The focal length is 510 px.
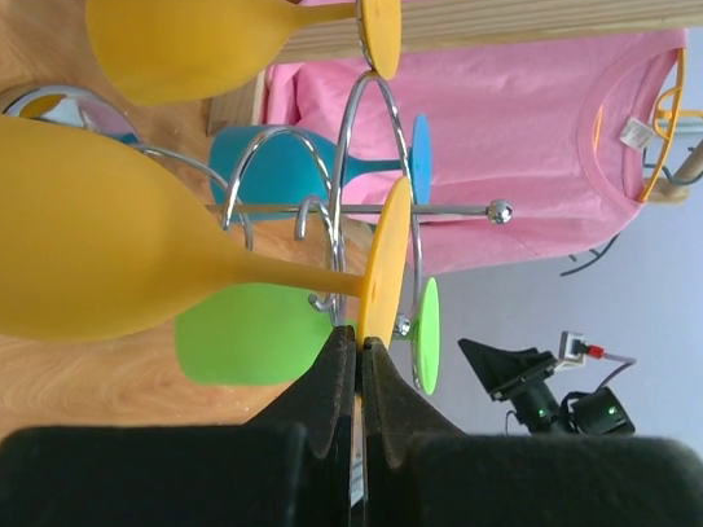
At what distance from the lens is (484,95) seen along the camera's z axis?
2.179ft

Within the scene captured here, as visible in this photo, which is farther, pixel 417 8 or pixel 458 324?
pixel 458 324

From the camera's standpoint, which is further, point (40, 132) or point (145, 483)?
point (40, 132)

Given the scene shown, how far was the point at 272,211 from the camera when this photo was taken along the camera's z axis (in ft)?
1.087

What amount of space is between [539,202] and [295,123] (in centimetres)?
34.9

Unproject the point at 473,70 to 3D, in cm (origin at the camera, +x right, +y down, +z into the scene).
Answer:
(15.6, -24.6, 64.7)

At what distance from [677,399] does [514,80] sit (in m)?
0.701

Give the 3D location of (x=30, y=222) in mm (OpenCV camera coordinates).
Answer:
(-94, -12, 148)

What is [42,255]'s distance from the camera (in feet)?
0.490

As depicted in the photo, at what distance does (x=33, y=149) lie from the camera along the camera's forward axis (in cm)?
15.7

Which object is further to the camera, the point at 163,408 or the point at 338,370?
the point at 163,408

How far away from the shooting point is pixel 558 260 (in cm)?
104.9

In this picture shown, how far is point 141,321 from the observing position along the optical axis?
17.2 cm

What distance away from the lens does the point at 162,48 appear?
0.970 ft

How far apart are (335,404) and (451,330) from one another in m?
1.036

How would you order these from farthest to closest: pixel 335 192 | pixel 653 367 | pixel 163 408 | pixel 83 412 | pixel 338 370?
pixel 653 367 → pixel 163 408 → pixel 83 412 → pixel 335 192 → pixel 338 370

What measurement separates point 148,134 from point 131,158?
30.9cm

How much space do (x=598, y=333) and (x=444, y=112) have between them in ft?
1.947

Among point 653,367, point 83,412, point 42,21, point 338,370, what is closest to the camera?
point 338,370

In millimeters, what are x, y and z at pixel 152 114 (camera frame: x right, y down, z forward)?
(-177, -132, 454)

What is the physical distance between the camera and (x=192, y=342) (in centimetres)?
33.3

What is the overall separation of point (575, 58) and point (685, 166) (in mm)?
289

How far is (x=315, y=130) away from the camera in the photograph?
660mm
